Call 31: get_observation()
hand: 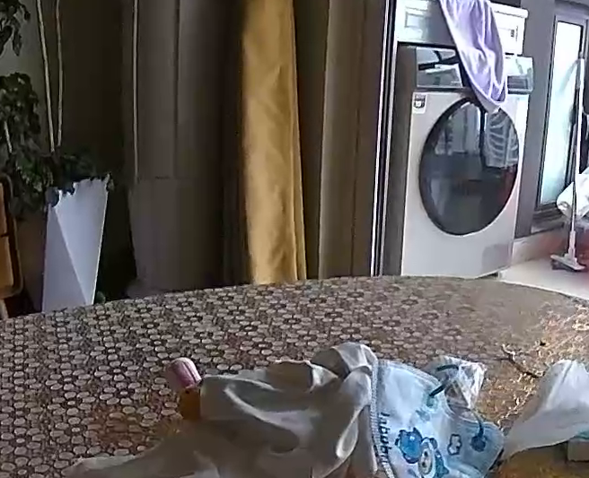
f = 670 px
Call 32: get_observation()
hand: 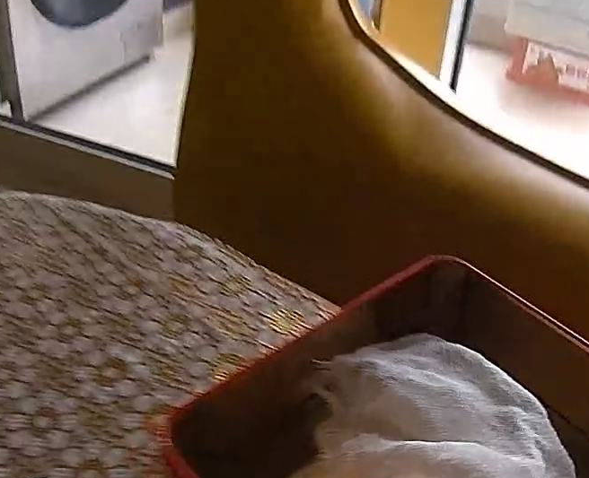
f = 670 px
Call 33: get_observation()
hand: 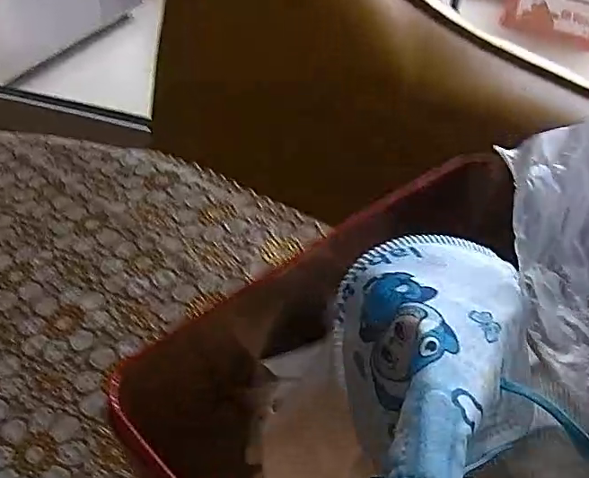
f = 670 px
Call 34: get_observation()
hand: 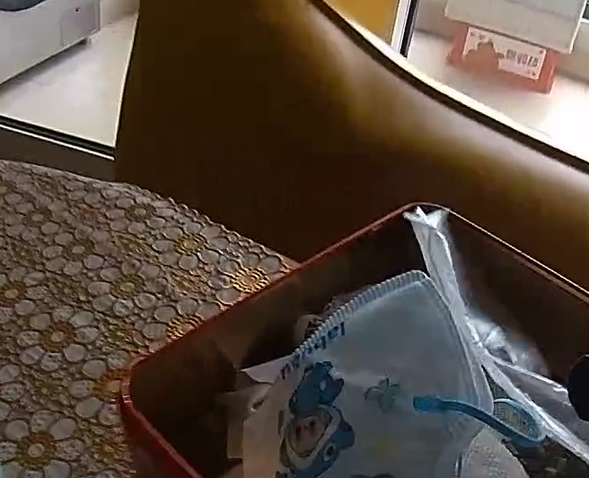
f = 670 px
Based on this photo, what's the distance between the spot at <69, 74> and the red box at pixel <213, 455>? 5.8 ft
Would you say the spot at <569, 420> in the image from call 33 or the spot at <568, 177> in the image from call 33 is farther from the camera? The spot at <568, 177> in the image from call 33
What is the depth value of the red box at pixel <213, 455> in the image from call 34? 0.9 ft
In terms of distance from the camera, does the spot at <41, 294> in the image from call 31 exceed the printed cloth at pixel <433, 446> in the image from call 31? Yes
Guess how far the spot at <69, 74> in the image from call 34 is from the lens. 6.0 ft
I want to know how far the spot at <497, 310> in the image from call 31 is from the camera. 2.5 ft
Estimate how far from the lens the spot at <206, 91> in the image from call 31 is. 6.0 ft
